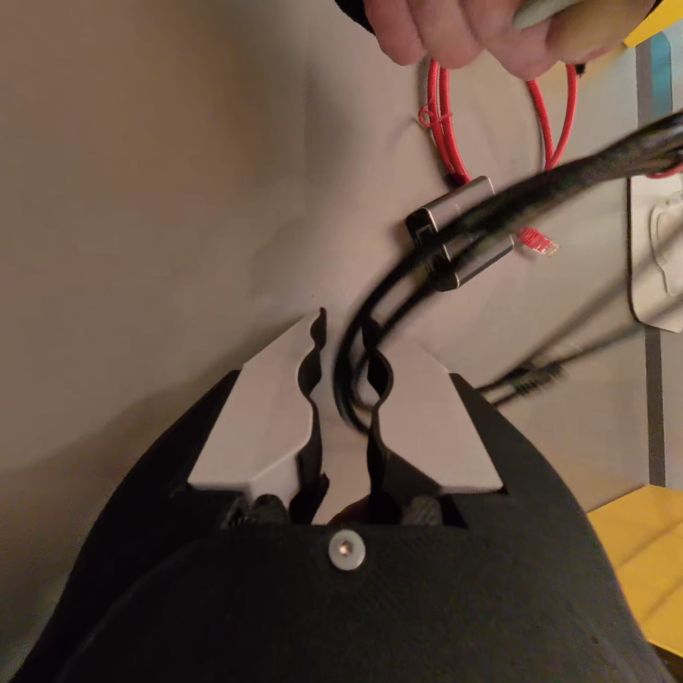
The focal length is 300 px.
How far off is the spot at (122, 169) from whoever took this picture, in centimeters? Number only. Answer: 12.3
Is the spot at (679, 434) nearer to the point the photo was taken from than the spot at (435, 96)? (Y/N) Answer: N
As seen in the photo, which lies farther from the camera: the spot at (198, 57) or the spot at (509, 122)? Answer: spot at (509, 122)
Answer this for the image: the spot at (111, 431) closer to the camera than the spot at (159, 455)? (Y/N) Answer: N
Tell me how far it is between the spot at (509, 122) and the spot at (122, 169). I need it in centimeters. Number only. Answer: 27.8
